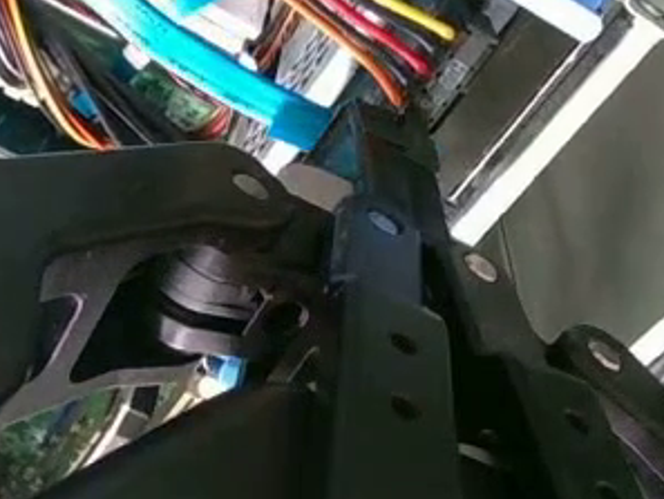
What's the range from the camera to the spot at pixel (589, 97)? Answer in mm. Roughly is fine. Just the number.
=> 158
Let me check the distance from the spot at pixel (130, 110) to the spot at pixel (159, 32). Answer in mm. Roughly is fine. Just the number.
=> 112
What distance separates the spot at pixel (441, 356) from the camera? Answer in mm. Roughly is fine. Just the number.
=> 93
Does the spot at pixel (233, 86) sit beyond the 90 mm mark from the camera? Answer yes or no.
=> yes
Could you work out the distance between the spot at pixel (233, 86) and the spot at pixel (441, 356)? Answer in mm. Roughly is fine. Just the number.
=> 79
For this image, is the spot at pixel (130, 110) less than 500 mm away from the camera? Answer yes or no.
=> yes
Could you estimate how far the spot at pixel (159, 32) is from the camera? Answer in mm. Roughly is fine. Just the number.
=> 153
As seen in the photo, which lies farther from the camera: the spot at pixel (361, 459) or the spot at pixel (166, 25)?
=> spot at pixel (166, 25)
